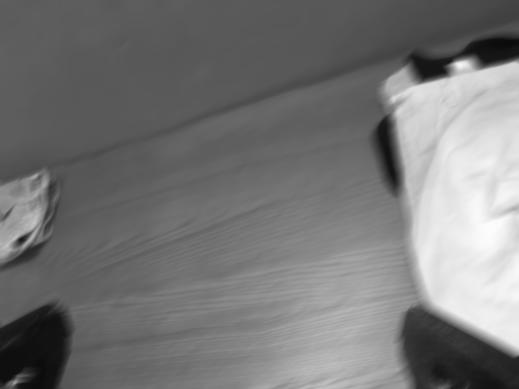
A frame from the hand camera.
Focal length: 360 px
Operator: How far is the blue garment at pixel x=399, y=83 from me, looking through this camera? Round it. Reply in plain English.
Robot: Roughly 65 cm from the viewpoint.
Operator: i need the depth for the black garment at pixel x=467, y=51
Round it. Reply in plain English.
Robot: Somewhere near 64 cm.
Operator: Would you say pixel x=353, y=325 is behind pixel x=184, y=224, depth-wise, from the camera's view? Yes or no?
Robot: No.
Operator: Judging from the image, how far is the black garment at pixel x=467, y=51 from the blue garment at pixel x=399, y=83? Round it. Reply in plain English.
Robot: I get 12 cm.
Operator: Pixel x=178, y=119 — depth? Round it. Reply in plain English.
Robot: Maybe 79 cm.
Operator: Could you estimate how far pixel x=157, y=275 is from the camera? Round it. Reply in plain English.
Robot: About 62 cm from the camera.
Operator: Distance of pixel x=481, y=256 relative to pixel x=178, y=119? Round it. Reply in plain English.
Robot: About 61 cm, straight-line.
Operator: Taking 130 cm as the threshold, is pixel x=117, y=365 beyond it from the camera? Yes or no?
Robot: No.
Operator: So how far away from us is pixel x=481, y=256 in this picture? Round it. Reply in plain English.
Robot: Around 47 cm.
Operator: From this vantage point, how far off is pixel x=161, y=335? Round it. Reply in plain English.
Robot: 56 cm.
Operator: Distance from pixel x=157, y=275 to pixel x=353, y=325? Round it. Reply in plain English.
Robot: I get 34 cm.
